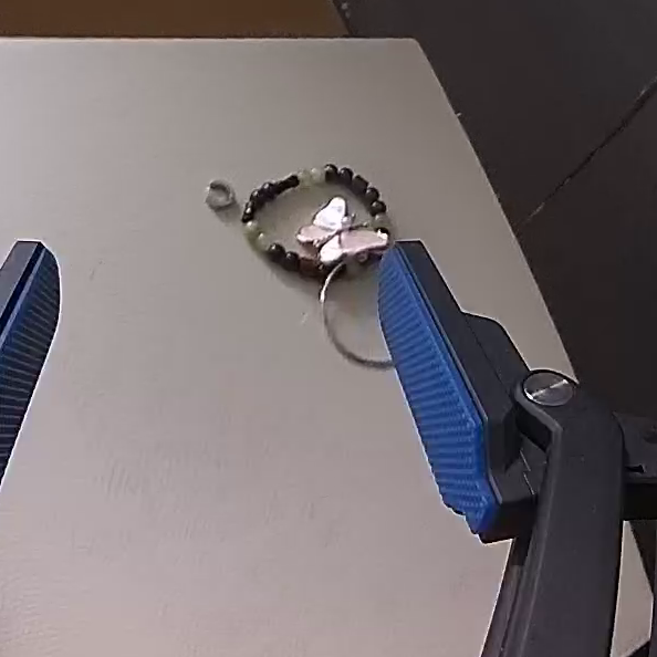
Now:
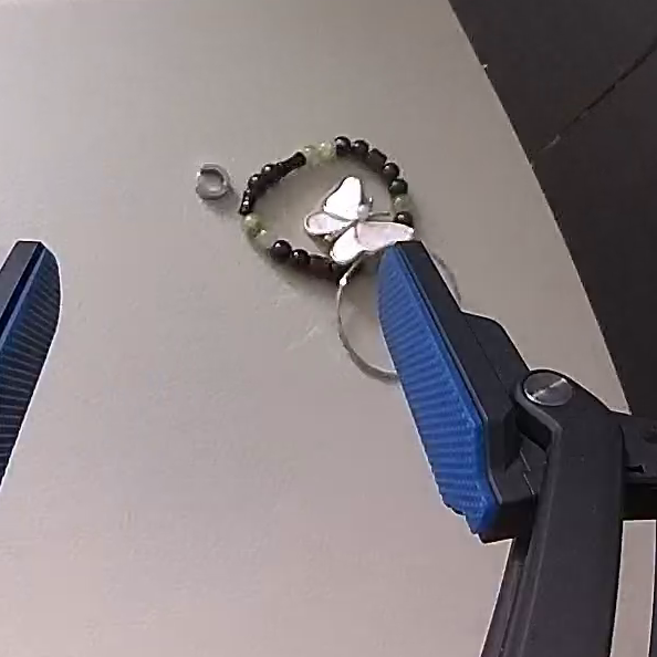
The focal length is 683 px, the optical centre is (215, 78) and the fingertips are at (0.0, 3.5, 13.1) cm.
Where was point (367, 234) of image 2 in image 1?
[350, 240]
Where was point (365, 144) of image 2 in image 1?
[350, 171]
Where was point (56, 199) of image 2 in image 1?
[77, 203]
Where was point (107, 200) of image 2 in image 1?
[124, 207]
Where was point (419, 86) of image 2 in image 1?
[400, 130]
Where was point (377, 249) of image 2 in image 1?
[361, 251]
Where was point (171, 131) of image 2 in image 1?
[181, 152]
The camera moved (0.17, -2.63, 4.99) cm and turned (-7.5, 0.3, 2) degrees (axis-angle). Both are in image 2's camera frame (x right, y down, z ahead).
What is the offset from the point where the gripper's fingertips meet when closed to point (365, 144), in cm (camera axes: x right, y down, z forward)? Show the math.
Same point in image 1: (350, 171)
Lens distortion: small
Corrected for the turn = (350, 171) rotated by (7.5, -0.3, -2) degrees = (347, 76)
Parallax in y = 76 - 144 = -68 px
Pixels from centre = 76 - 78 = -2 px
Depth = (focal length × move down - pixels from centre × move ahead) / parallax = (683 × (-2.63) - (-2) × 4.99) / (-68) = (-1796.29 - (-9.98)) / (-68) = -1786.31 / (-68) = 26.3 cm
Right of the camera = (x - centre x) × depth / focal length = (365 - 215) × 26.3 / 683 = 5.8 cm
Down from the camera = (y - centre y) × depth / focal length = (144 - 78) × 26.3 / 683 = 2.5 cm
Offset = (right, down, depth) - fingertips = (5.8, 2.5, 26.3) - (0.0, 3.5, 13.1) = (5.8, -1.0, 13.2) cm
If I closed now, would that point be between the fingertips? no
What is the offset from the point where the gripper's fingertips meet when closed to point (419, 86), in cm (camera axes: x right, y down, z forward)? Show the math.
Same point in image 1: (400, 130)
Lens distortion: small
Corrected for the turn = (400, 130) rotated by (7.5, -0.3, -2) degrees = (396, 34)
Parallax in y = 34 - 86 = -52 px
Pixels from centre = 34 - 78 = -44 px
Depth = (focal length × move down - pixels from centre × move ahead) / parallax = (683 × (-2.63) - (-44) × 4.99) / (-52) = (-1796.29 - (-219.56)) / (-52) = -1576.73 / (-52) = 30.3 cm
Right of the camera ≈ 9.4 cm
Down from the camera ≈ 0.4 cm
Offset = (right, down, depth) - fingertips = (9.4, 0.4, 30.3) - (0.0, 3.5, 13.1) = (9.4, -3.1, 17.2) cm
If I closed now, would that point be between the fingertips? no
